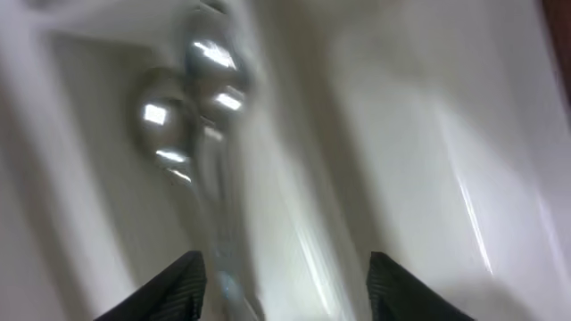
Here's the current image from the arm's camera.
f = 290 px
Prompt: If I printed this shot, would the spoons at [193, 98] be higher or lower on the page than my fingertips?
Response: Higher

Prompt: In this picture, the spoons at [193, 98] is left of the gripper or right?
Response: Left

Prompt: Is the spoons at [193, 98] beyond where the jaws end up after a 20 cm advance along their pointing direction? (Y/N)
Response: N

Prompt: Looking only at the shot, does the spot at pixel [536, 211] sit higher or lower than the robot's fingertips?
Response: Higher

